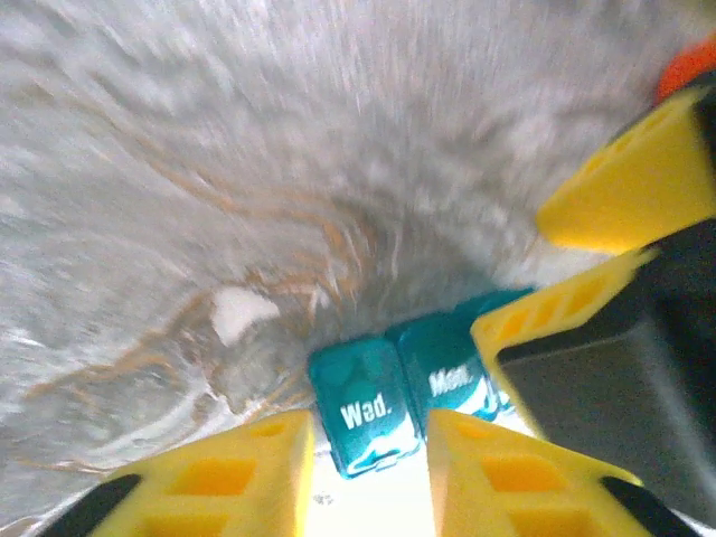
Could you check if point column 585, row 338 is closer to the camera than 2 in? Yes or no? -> no
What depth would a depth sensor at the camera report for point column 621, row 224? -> approximately 6.0 in
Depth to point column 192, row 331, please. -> approximately 5.7 in
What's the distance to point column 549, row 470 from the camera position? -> approximately 2.7 in
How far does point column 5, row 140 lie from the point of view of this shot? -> approximately 5.1 in
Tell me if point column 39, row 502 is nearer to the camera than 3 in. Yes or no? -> no
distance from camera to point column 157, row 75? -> approximately 5.5 in
